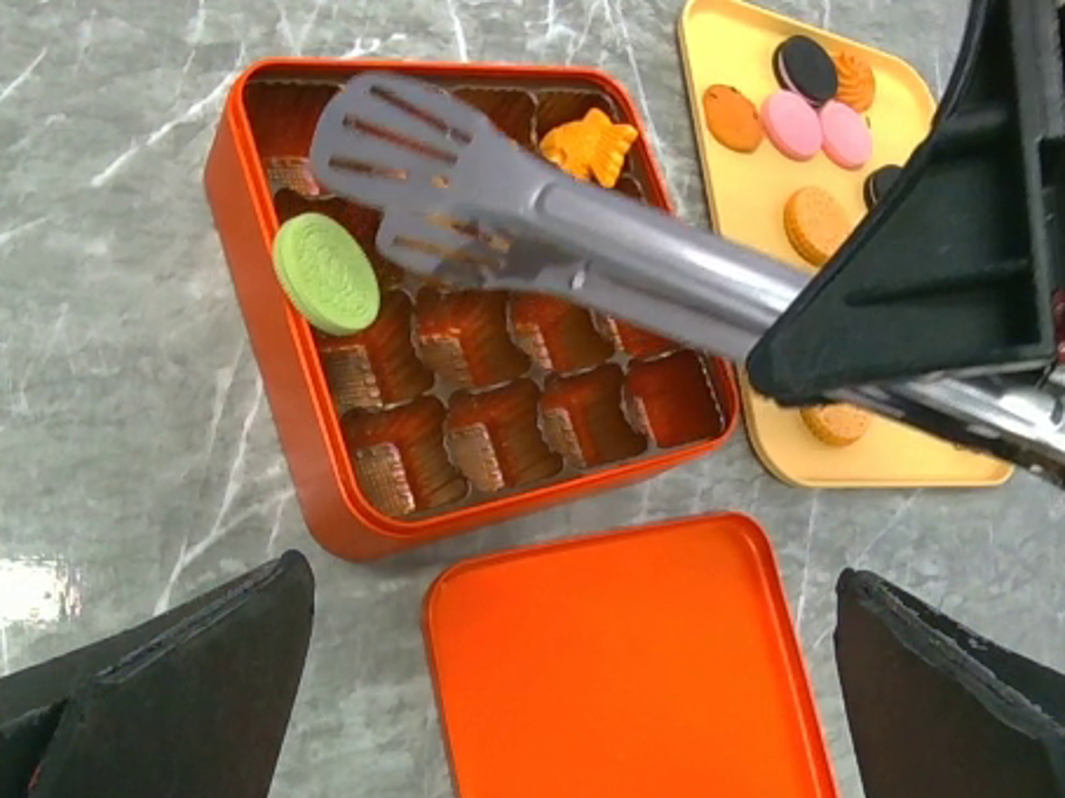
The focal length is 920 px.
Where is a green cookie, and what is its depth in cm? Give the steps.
Position in the image: (324, 271)
Opposite edges: (297, 216), (355, 332)
Apparent size = √((355 − 297)² + (332 − 216)²) = 130 px
Real size ≈ 4.5 cm
Depth = focal length × real size ÷ apparent size = 920 × 4.5 ÷ 130 = 31.8 cm
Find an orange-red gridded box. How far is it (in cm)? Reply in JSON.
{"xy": [259, 130], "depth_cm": 35.9}
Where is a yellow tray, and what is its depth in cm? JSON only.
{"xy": [728, 36], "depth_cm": 56.2}
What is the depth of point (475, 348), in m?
0.403
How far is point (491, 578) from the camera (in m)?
0.389
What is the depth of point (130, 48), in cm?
36.9
